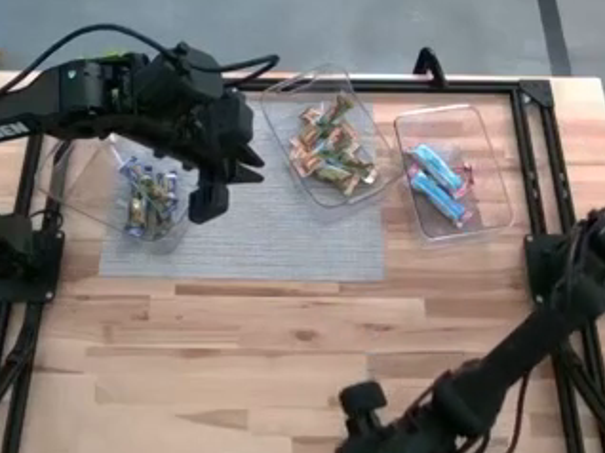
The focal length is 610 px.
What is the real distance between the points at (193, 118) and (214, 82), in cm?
7.9
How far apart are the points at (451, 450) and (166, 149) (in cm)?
46.9
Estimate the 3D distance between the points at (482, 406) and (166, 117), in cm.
46.8
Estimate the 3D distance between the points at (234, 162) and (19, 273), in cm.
45.2
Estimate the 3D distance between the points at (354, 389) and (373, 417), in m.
0.045
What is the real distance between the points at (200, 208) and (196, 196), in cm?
1.8
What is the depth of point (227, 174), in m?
0.711
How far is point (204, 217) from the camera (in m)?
0.691
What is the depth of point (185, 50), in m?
0.618
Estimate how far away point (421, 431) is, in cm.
69.5
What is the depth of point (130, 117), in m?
0.606
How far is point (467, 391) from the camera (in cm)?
67.7
